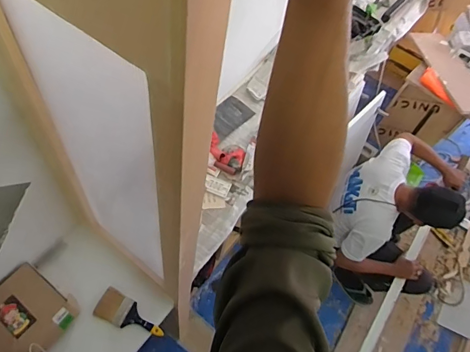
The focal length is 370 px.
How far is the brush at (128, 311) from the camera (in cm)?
133.9
